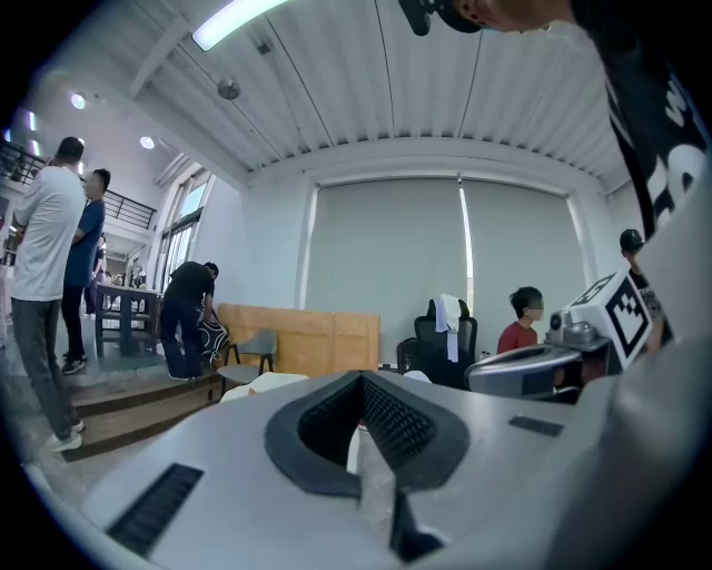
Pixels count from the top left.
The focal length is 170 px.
Work out how far the spot at <496, 304> is from the camera's viewpoint. [feet]
Answer: 5
Please tell me the depth of the spot at <377, 175> as seen from the camera. [feet]
Answer: 6
Please compare the spot at <225, 172> and the spot at <464, 366> and say which is nearer to the camera.
Answer: spot at <464, 366>
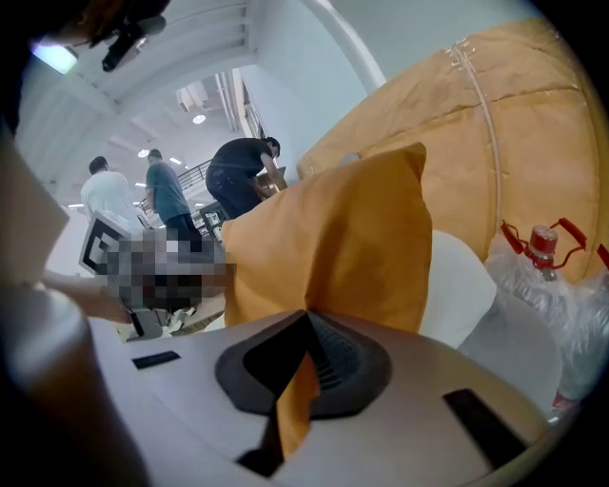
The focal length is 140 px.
Work out how far the spot at <219, 303> is from the camera's viewpoint. [feet]
Answer: 4
Please tell me the depth of the spot at <263, 170> as seen from the camera. [feet]
Answer: 4
Please compare the spot at <433, 190> and the spot at <294, 145> and say which is nearer to the camera.
Answer: spot at <433, 190>
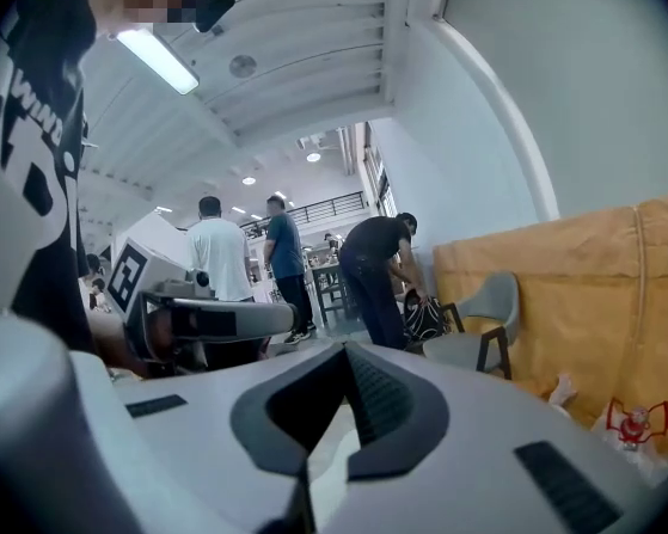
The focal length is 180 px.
Work out how far the spot at <299, 194> is from the camera's viewpoint. [feet]
Answer: 13
Please tell me the depth of the spot at <360, 333> as seen from the camera. [feet]
Answer: 6
Please compare the spot at <452, 264> and the spot at <201, 331> and say which is nearer to the camera.
Answer: spot at <201, 331>
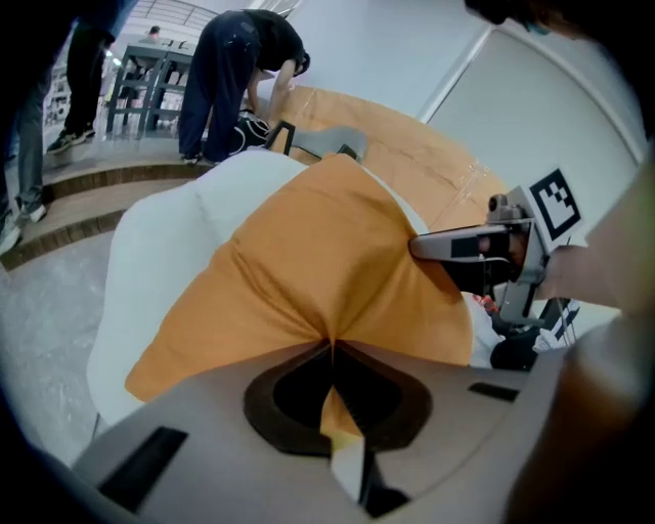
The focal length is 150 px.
Please tell me the depth of the spot at <269, 140> as seen from the camera. [feet]
Answer: 2
Please compare the spot at <352, 118> and the spot at <236, 179> and say which is nearer to the camera.
Answer: spot at <236, 179>
